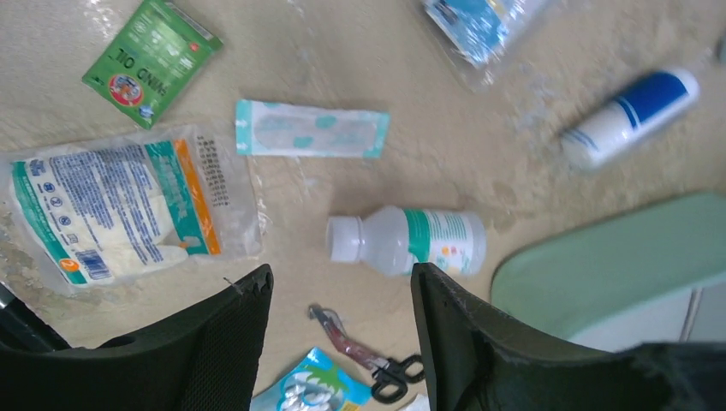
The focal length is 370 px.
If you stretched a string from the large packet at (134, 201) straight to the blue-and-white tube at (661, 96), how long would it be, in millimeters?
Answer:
329
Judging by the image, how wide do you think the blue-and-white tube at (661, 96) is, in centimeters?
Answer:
3.1
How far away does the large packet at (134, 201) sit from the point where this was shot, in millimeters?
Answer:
210
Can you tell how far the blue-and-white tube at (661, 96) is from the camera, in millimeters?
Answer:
232
